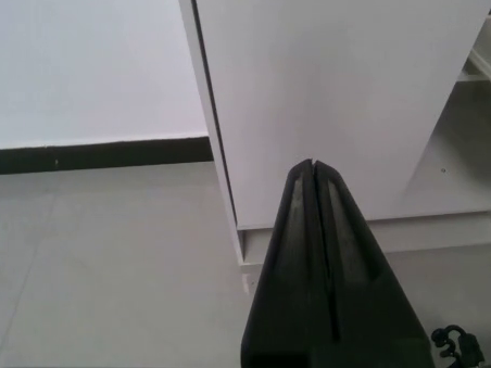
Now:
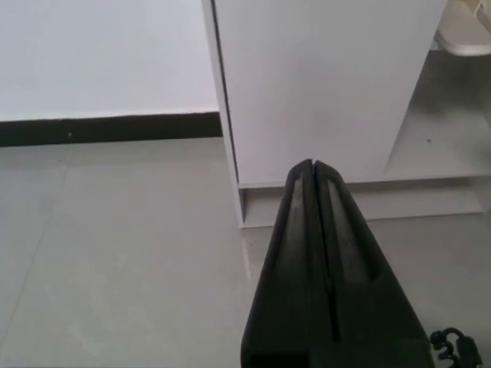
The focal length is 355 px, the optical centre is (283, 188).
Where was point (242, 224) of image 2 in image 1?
[242, 261]
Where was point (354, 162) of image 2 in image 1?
[363, 201]
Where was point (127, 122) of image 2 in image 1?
[117, 148]
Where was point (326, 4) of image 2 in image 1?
[333, 42]
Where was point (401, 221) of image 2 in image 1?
[413, 255]
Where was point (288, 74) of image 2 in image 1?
[289, 116]
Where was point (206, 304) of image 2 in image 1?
[203, 354]
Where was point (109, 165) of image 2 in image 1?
[98, 195]
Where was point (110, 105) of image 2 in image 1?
[98, 132]
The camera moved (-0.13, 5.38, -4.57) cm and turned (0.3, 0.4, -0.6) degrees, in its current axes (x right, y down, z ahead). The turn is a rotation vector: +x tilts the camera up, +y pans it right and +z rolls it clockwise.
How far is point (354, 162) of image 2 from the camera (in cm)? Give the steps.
Same point in image 1: (363, 201)
Lens distortion: small
Without the rotation = (363, 201) rotated by (-0.3, -0.4, 0.6) degrees = (360, 204)
Shift in y = 204 - 162 = 42 px
Pixels from centre = 204 - 188 = 16 px
Depth = (focal length · move down - pixels from centre · move ahead) / shift = (355 · 5.38 - 16 · (-4.57)) / 42 = (1909.9 - (-73.12)) / 42 = 1983.02 / 42 = 47.2 cm
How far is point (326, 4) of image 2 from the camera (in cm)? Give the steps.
Same point in image 1: (333, 42)
Lens distortion: small
Without the rotation = (333, 42) rotated by (-0.3, -0.4, 0.6) degrees = (332, 45)
Shift in y = 45 - 4 = 41 px
Pixels from centre = 45 - 188 = -143 px
Depth = (focal length · move down - pixels from centre · move ahead) / shift = (355 · 5.38 - (-143) · (-4.57)) / 41 = (1909.9 - 653.51) / 41 = 1256.39 / 41 = 30.6 cm
